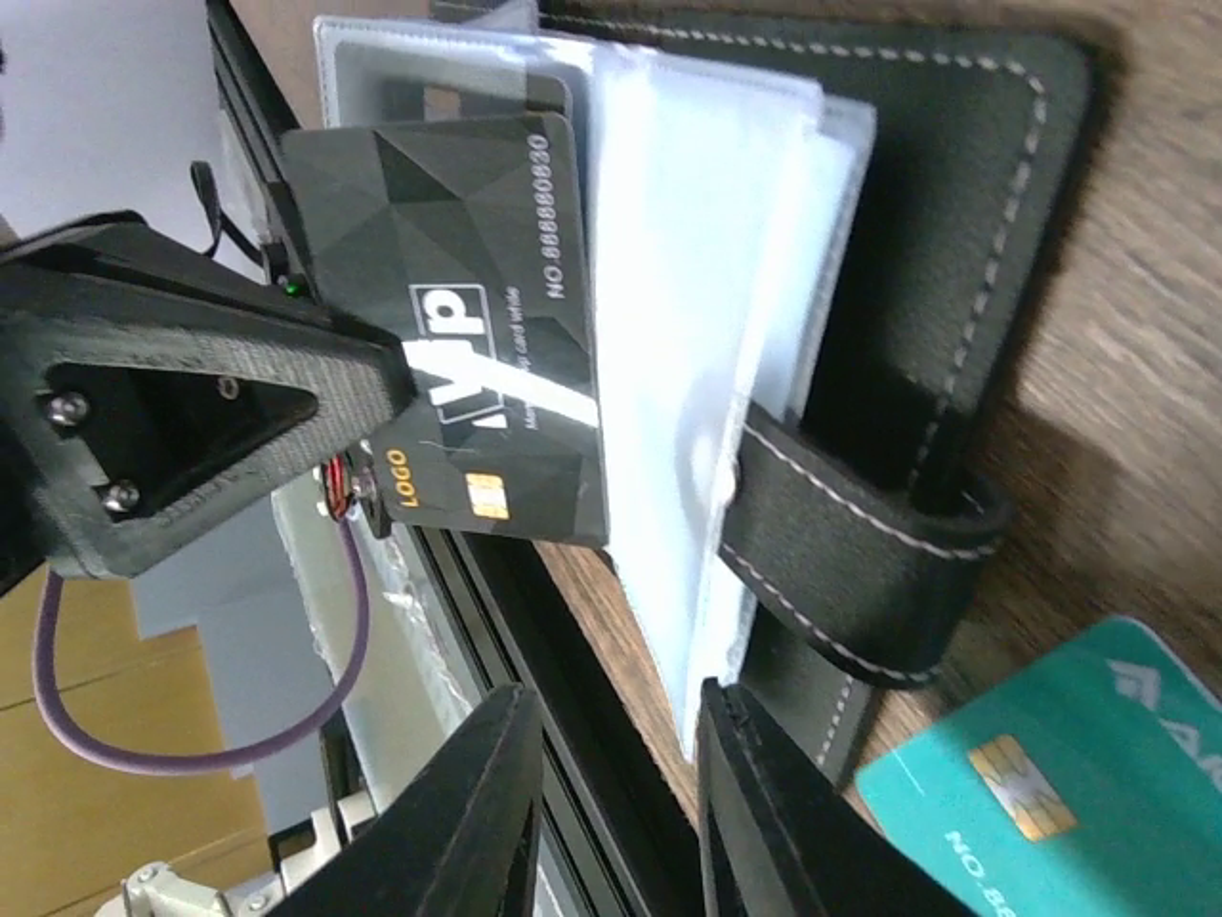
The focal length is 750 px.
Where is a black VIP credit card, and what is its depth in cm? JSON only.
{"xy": [443, 224], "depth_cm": 13.1}
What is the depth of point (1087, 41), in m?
0.064
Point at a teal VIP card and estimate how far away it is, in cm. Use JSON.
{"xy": [1062, 797], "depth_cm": 8.2}
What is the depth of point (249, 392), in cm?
17.4
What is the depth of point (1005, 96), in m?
0.068
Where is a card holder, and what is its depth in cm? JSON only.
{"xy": [863, 533], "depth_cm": 7.6}
